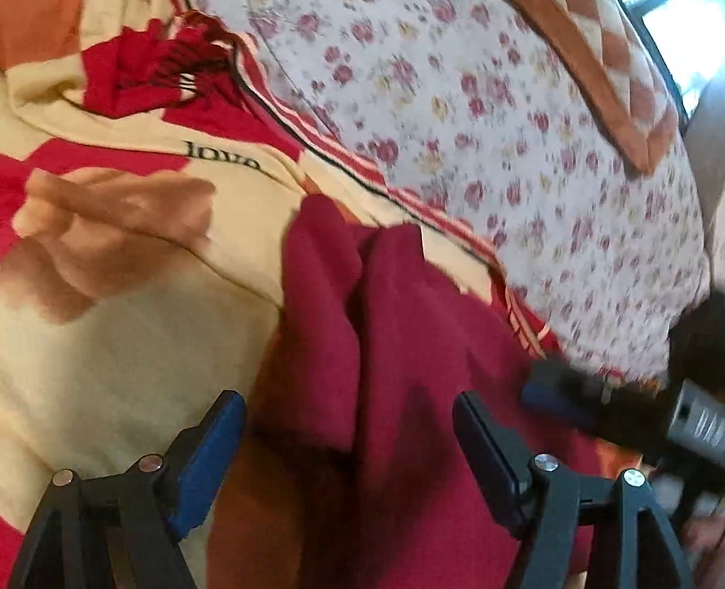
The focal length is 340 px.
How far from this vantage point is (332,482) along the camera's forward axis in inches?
4.38

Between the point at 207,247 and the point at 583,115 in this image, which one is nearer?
the point at 207,247

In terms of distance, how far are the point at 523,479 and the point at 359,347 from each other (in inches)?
3.64

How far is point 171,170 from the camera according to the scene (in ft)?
0.530

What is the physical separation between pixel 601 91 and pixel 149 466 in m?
0.566

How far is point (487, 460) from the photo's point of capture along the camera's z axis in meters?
0.083

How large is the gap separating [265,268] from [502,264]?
0.327 meters

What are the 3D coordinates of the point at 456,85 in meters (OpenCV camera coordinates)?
(0.106, -0.233, 0.312)

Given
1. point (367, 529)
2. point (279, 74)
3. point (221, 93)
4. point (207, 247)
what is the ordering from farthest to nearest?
point (279, 74) > point (221, 93) > point (207, 247) > point (367, 529)

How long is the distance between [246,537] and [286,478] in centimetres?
2.9

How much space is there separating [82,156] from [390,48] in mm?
305

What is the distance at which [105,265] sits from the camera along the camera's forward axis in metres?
0.104

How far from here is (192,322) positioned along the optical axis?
11.8cm

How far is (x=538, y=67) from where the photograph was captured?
0.308 m

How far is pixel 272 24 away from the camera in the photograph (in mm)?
243

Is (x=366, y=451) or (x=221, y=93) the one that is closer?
(x=366, y=451)

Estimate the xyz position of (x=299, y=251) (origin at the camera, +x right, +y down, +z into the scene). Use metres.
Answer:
(-0.033, -0.023, 0.174)

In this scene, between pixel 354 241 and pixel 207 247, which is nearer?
pixel 207 247

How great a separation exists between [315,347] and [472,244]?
11.59 inches

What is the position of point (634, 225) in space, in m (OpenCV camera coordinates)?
(0.490, -0.128, 0.445)

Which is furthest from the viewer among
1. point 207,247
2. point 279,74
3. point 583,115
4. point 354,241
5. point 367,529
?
point 583,115

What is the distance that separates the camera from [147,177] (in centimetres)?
14.8

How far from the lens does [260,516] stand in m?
0.093
